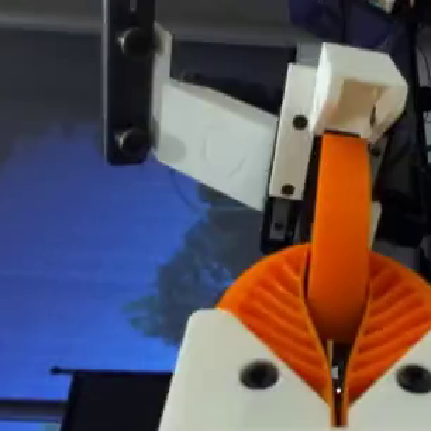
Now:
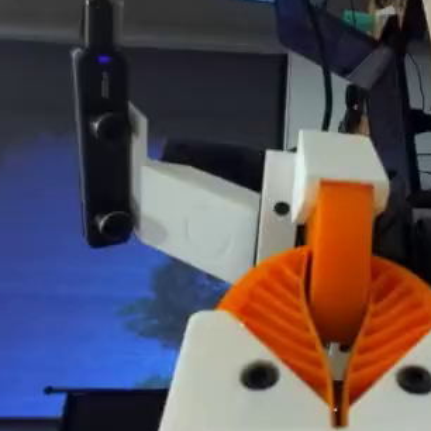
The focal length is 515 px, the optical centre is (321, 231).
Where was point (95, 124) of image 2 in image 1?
[121, 39]
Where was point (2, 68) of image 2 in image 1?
[14, 56]
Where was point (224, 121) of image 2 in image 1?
hidden
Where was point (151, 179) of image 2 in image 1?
[171, 98]
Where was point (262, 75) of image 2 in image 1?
[272, 67]
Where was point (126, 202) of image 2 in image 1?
[145, 121]
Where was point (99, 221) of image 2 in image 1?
[118, 138]
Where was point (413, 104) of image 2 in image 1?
[422, 83]
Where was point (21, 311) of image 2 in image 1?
[29, 295]
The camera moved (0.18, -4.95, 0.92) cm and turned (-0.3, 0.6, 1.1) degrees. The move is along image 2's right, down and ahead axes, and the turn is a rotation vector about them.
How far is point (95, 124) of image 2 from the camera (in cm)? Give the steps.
Same point in image 1: (121, 39)
Lens distortion: small
Corrected for the turn = (121, 39) rotated by (0.3, -0.6, -1.1) degrees = (111, 39)
Parallax in y = 39 - 124 = -85 px
Pixels from centre = 39 - 231 = -192 px
Depth = (focal length * move down - pixels from centre * move ahead) / parallax = (515 * (-4.95) - (-192) * 0.92) / (-85) = (-2549.25 - (-176.64)) / (-85) = -2372.61 / (-85) = 27.9 cm
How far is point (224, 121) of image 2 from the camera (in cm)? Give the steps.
Same point in image 1: hidden, so can't triangulate
Estimated depth ≈ 242.1 cm
